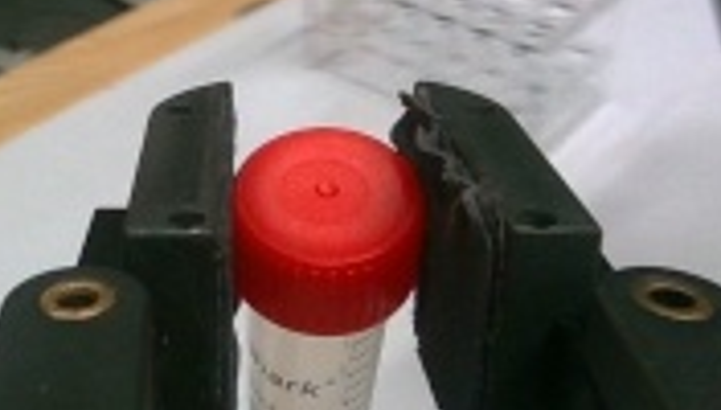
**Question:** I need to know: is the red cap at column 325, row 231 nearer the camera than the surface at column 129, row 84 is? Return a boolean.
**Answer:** True

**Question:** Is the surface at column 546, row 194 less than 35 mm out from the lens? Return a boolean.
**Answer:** False

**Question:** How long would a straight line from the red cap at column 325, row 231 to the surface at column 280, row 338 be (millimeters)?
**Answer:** The red cap at column 325, row 231 and the surface at column 280, row 338 are 15 mm apart.

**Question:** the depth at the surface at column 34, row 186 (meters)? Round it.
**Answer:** The surface at column 34, row 186 appears at a camera distance of 0.46 m.

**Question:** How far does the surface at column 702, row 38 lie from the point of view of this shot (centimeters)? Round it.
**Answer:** The z-distance from the camera to the surface at column 702, row 38 is 57 cm.

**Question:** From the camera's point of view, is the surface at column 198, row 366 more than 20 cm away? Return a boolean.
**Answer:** False

